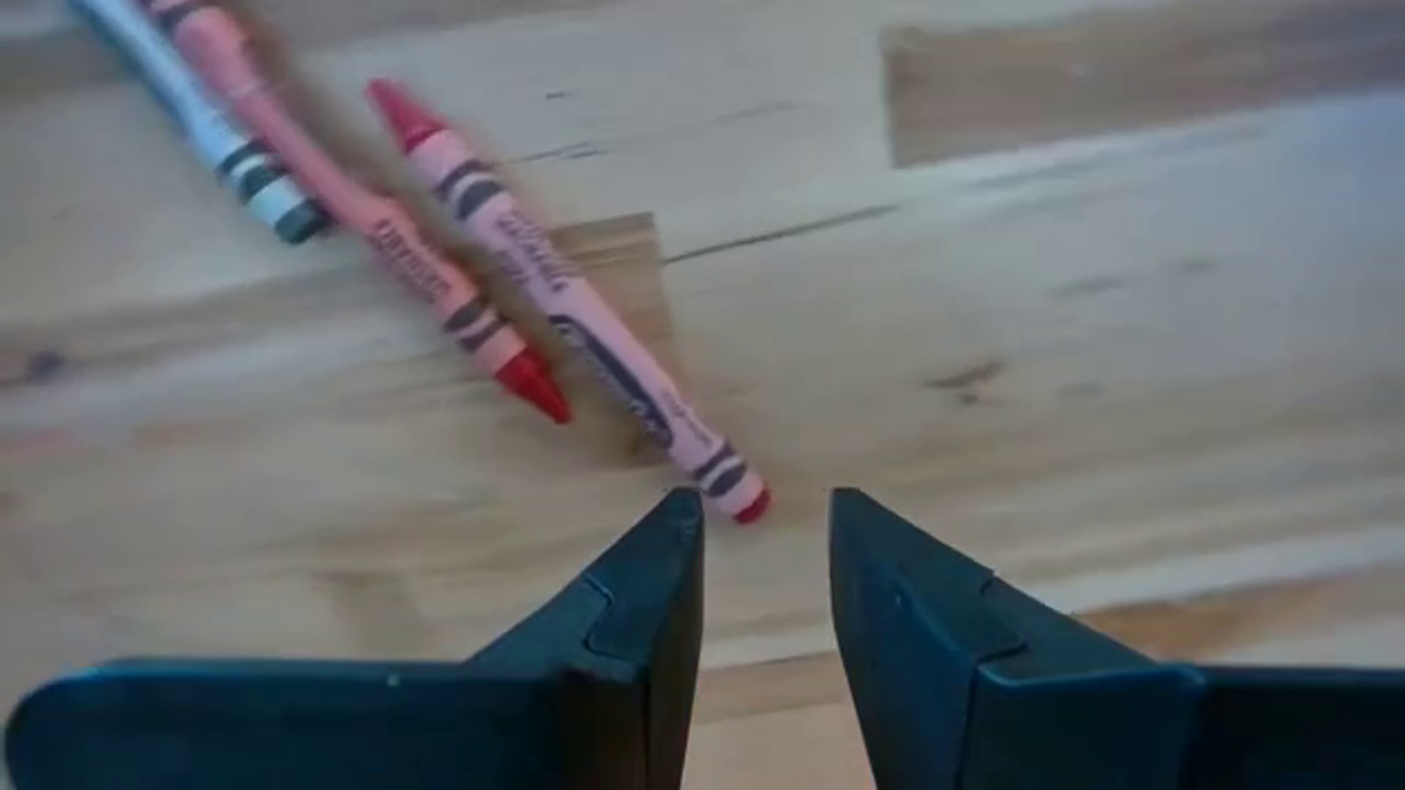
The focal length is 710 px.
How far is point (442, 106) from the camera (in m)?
0.11
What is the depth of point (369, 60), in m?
0.11
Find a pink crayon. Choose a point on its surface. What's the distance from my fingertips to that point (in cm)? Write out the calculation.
Where the fingertips would meet: at (772, 525), depth ≈ 11.0 cm
Pink crayon: at (506, 231), depth ≈ 11.7 cm
Forward = object depth - fingertip depth = 11.7 - 11.0 = 0.7 cm
Right of the fingertips ≈ -4.3 cm
Down from the fingertips ≈ -4.7 cm
Distance = √(forward² + right² + down²) = √(0.7² + (-4.3)² + (-4.7)²) = 6.4 cm
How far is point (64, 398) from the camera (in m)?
0.12
